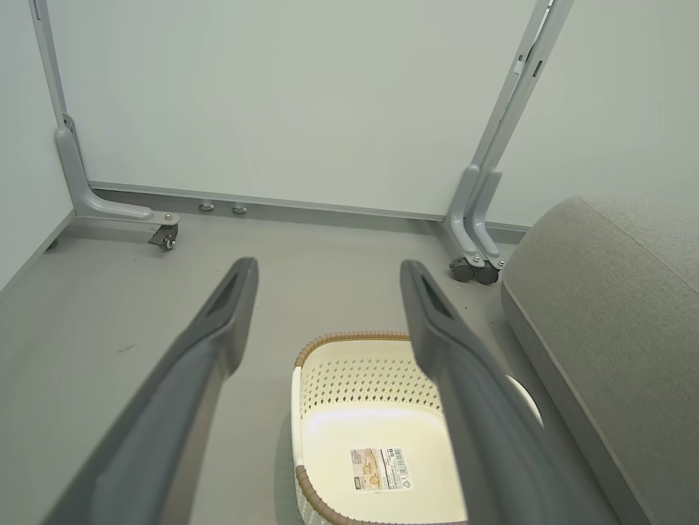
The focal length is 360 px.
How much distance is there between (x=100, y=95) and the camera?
67.9 centimetres

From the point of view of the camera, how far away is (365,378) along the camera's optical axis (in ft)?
1.85

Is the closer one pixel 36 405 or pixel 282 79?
pixel 36 405

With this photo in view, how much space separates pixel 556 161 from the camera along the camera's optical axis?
97.3 cm

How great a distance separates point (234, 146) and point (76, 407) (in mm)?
593

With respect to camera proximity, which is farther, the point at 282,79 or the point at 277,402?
the point at 282,79

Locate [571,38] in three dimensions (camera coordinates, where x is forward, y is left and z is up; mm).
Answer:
(781, -485, 489)

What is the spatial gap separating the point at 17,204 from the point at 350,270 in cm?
65.1

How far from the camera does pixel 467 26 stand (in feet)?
2.41

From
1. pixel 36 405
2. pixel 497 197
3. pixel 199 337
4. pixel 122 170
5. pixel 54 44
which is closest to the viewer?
pixel 199 337

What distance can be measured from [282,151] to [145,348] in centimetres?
51.6

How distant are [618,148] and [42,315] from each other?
1.38m

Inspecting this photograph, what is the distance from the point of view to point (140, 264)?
72.6 centimetres

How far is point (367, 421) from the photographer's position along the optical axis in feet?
1.87

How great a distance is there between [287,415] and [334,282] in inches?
13.15

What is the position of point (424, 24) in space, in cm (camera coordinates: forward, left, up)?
(71.6, -15.2, 48.5)

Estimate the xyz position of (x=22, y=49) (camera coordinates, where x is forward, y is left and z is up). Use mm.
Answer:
(476, 506, 331)

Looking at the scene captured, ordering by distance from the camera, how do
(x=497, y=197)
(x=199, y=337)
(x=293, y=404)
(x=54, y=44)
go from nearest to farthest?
(x=199, y=337) → (x=293, y=404) → (x=54, y=44) → (x=497, y=197)

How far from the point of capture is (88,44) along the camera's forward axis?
62.0 cm

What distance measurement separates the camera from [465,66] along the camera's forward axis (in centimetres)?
78.4

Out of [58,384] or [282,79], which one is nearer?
[58,384]

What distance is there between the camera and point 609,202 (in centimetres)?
61.7

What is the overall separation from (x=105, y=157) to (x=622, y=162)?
4.370 feet
